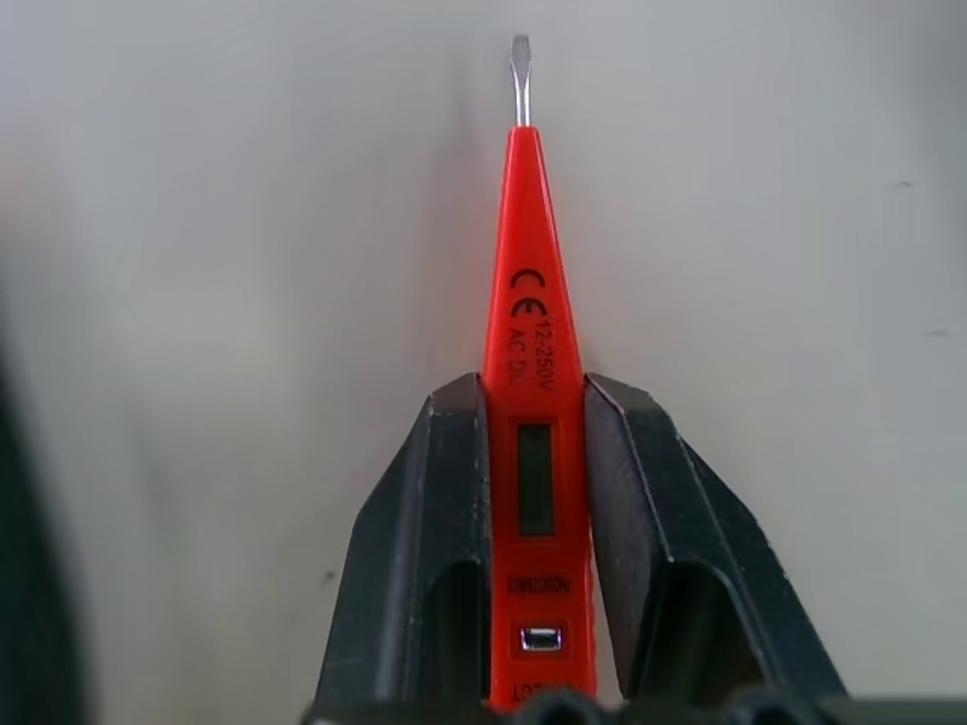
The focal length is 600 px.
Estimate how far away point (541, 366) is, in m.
0.090
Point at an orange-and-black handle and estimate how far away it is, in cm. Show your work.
Pixel: (541, 612)
Edge pixels: (482, 373), (580, 371)
Size in pixels = sqrt((580 - 482)**2 + (373 - 371)**2) = 98 px
Actual size ~ 1.5 cm
Depth = focal length * actual size / size in pixels = 600 * 1.5 / 98 = 9.2 cm
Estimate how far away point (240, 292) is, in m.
0.101
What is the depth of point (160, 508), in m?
0.095
